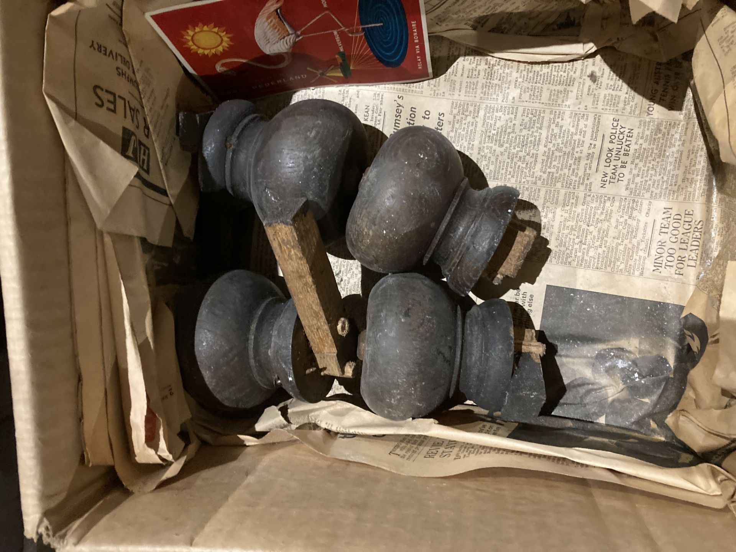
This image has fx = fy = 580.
How far away from the viewer does the point at (351, 81) sit in inches?
14.8 in.
How far away from the viewer does the wooden slat sit in inches?
11.7 in.
How far away from the viewer does the point at (674, 32) sit in inches?
13.2 in.
How far away from the viewer does the turned wood knob at (285, 160) sit in inches?
11.9 in.
How far away from the viewer does the point at (612, 337) sit in inches?
14.6 in.
How far away from the viewer does the point at (183, 336) sit in inches?
12.9 in.
